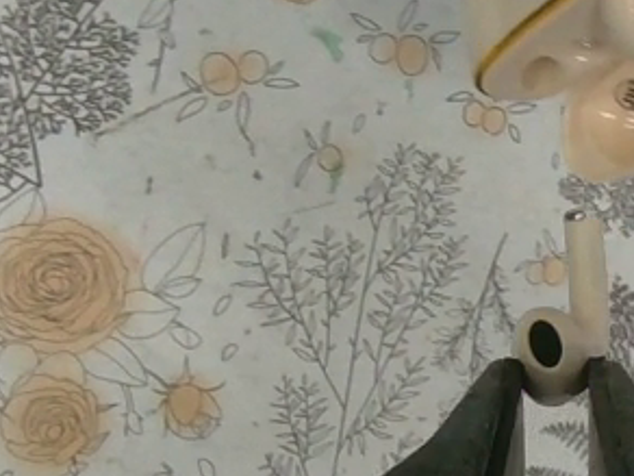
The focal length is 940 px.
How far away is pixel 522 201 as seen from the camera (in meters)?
0.331

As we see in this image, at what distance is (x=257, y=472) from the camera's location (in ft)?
1.066

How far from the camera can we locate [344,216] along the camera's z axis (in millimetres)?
316

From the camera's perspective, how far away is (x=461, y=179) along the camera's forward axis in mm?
324

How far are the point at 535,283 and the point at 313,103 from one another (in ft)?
0.339

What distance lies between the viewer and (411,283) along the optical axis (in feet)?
1.070

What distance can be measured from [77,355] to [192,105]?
8.2cm

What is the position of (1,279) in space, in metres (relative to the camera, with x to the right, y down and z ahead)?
(-0.086, 0.012, 0.295)

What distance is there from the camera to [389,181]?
31.8 centimetres

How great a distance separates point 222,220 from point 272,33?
0.059 m

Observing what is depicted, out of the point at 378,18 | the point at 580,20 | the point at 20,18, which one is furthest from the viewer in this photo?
the point at 378,18

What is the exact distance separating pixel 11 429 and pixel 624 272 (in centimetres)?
21.2

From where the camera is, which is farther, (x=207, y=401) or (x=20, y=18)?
(x=207, y=401)

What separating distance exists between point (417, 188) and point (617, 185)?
0.079 m

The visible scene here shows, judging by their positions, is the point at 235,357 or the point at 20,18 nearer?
the point at 20,18

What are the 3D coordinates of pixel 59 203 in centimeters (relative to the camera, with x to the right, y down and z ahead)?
(-7.0, -1.0, 29.5)

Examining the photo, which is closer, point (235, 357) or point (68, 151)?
point (68, 151)

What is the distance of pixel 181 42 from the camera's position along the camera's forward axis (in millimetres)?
295

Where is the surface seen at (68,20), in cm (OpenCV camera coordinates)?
(-6.6, -6.0, 28.7)

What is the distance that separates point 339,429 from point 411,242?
0.225 ft

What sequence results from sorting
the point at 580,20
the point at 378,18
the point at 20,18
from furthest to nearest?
1. the point at 378,18
2. the point at 20,18
3. the point at 580,20

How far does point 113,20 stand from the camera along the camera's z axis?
290 millimetres

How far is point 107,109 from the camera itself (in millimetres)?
294
